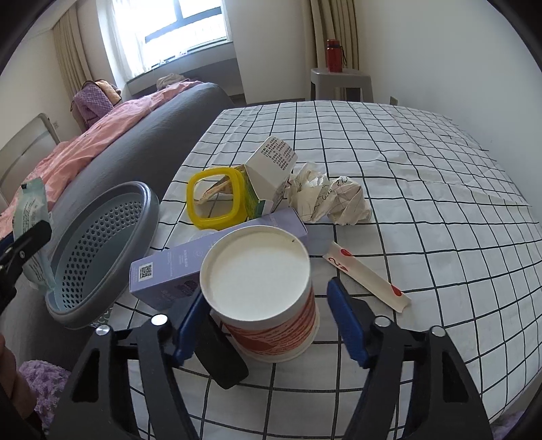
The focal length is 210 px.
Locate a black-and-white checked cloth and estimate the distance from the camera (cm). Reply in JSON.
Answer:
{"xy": [407, 190], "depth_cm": 22.3}

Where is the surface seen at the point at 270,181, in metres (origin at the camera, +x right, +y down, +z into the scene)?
(-0.001, -0.032, 0.144)

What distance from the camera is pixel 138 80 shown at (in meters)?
1.618

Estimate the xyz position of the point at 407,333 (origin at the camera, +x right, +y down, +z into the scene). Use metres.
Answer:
(0.058, 0.046, 0.066)

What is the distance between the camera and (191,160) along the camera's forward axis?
1.055 feet

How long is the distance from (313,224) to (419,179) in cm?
17.8

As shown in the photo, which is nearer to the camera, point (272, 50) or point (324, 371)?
point (324, 371)

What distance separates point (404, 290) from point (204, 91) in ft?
3.582

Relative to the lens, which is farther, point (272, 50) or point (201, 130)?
point (272, 50)

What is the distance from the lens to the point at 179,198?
0.268 meters

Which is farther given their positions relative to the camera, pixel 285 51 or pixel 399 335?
pixel 285 51

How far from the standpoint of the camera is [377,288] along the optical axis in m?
0.145

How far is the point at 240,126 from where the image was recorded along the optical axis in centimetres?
40.3

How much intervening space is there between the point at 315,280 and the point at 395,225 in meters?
0.106

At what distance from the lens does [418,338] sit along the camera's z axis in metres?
0.062

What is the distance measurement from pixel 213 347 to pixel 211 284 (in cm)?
5.2

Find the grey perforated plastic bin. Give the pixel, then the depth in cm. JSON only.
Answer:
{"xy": [102, 244], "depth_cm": 33.1}

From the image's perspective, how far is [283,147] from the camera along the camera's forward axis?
5.92 inches

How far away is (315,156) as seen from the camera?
0.961 feet
